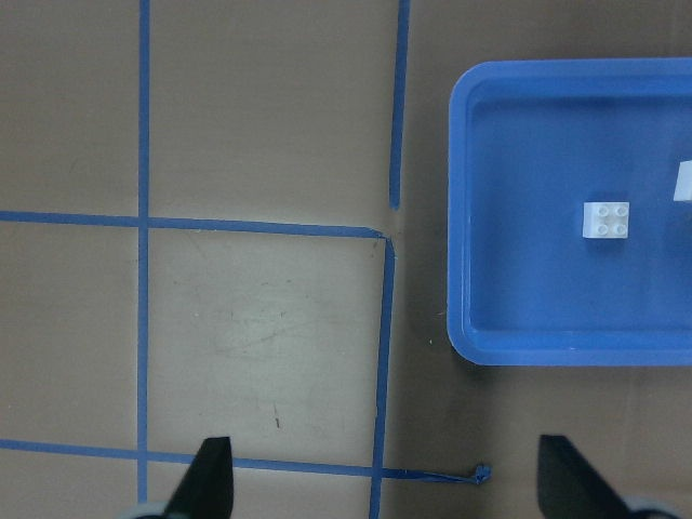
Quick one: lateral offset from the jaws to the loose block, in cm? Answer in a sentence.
Relative to the jaws, the side-to-side position of the loose block is 21.4 centimeters to the right.
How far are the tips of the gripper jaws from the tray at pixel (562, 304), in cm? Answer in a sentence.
The separation between the fingertips and the tray measures 36.9 centimeters.
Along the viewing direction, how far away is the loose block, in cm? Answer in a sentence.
Measured from the camera, the loose block is 44.5 centimeters away.
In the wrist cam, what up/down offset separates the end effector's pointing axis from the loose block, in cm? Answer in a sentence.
For the arm to point straight at the loose block, its up/down shift in the gripper's own frame is 6.2 centimeters up.
